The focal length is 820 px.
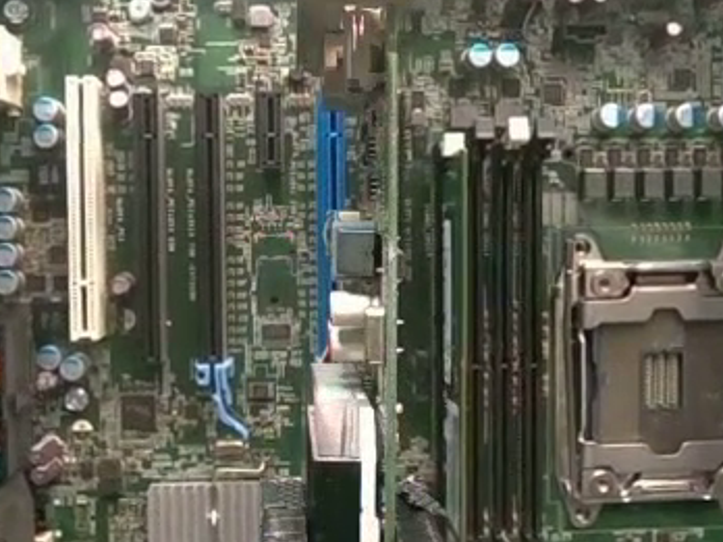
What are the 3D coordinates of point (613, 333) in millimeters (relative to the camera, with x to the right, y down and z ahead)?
(87, 22, 290)

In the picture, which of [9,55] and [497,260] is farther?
[497,260]

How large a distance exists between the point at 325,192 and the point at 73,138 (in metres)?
0.084

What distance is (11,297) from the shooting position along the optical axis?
267 mm

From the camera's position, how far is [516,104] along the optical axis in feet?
0.931

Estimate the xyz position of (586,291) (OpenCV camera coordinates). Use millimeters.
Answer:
(77, 7, 287)

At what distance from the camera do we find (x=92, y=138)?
261 millimetres

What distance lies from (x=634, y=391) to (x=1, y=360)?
21.2cm

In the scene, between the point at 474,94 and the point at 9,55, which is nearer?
the point at 9,55

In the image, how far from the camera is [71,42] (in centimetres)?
26.8

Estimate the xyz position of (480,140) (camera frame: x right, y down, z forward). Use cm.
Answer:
(3.8, -4.2, 26.6)

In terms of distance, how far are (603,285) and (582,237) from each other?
1.8 centimetres

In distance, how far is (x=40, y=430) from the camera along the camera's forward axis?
0.272 m

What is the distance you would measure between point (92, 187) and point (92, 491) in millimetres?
104

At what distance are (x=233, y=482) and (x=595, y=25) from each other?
19.6 centimetres

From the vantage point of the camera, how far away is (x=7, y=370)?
249mm

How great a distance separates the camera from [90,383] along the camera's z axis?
10.77 inches

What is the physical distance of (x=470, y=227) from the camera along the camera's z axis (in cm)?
28.2

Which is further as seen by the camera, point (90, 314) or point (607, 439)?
point (607, 439)

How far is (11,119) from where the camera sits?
0.873 ft

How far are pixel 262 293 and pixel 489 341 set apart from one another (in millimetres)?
79
